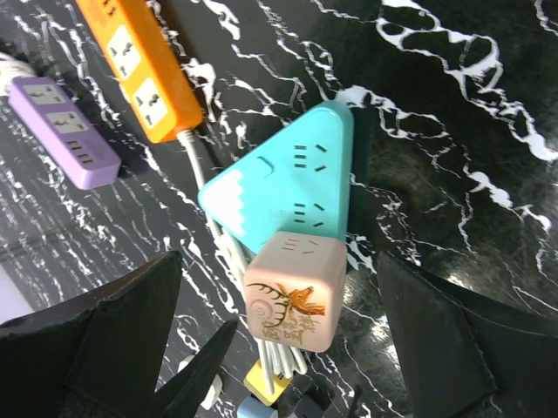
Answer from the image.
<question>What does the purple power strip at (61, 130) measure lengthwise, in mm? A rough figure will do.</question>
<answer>About 163 mm.</answer>
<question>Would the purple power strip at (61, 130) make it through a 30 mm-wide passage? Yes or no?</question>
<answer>No.</answer>
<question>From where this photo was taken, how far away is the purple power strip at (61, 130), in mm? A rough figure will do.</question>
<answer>About 389 mm.</answer>
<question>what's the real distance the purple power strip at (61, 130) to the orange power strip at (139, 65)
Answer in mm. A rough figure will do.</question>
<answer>About 167 mm.</answer>
